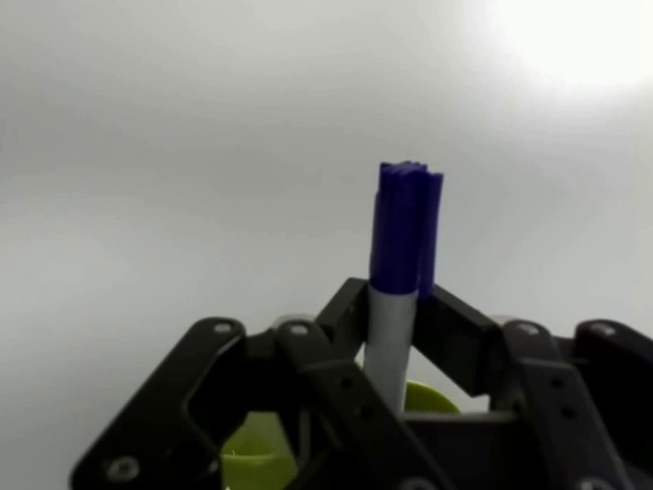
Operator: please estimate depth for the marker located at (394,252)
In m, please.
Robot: Roughly 0.143 m from the viewpoint.
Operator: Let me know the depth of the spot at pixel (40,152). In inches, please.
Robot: 9.7 in from the camera.
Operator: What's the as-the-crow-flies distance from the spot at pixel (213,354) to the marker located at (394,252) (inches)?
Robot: I get 2.4 in.
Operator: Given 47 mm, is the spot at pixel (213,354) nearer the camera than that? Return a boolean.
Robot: false
